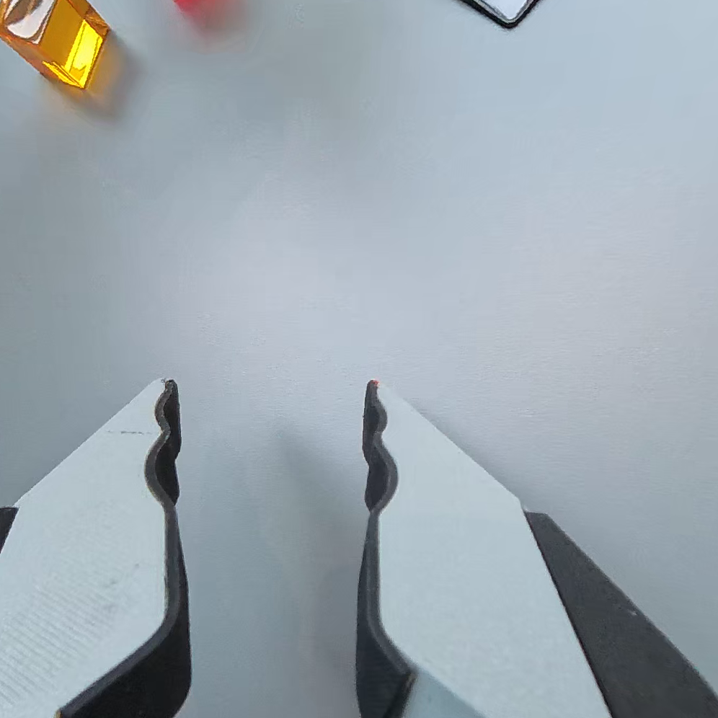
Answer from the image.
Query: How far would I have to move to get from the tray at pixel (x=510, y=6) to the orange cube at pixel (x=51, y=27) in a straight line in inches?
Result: 5.9 in
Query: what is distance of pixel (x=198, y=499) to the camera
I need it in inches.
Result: 7.5 in
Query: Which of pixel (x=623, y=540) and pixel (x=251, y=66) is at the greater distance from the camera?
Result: pixel (x=251, y=66)
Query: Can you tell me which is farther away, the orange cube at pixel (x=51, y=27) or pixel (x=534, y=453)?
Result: the orange cube at pixel (x=51, y=27)
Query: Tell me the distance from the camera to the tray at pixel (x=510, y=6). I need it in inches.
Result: 7.7 in
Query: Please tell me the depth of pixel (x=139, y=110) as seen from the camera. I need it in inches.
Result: 8.6 in
